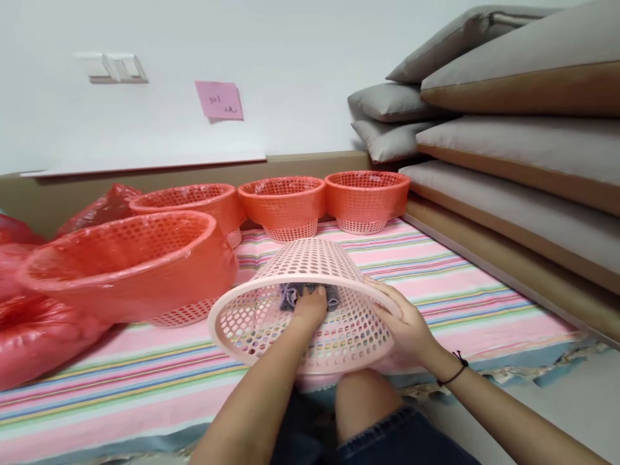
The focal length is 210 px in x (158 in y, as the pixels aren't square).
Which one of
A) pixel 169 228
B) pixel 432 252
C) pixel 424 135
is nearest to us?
pixel 169 228

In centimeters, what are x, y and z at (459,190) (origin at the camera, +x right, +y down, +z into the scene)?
(42.4, -15.7, 57.4)

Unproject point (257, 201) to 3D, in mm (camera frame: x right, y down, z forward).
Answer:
(-158, -124, 630)

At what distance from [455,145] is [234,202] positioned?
65.8 cm

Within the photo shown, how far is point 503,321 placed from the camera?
44.2 cm

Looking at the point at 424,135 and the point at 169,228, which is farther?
the point at 424,135

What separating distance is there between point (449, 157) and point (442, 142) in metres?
0.060

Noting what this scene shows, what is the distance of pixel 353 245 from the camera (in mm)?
751

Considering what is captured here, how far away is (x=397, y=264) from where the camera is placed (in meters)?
0.636

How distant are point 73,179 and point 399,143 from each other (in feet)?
4.581

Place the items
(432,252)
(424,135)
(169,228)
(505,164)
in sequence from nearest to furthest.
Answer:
1. (505,164)
2. (169,228)
3. (424,135)
4. (432,252)

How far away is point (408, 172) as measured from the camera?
749mm

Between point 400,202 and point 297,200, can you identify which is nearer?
point 297,200

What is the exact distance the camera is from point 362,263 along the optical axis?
651 millimetres

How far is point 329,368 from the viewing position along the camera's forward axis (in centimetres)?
37.6

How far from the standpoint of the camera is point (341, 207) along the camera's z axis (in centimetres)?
74.2

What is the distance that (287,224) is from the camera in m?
0.711

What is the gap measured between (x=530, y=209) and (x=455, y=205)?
0.577ft

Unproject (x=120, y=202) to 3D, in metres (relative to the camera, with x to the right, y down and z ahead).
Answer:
(-0.624, -0.129, 0.702)

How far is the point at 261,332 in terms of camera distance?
1.375 ft

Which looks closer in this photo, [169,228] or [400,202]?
[169,228]

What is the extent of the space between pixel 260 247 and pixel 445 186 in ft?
2.242

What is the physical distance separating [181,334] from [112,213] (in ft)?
1.950
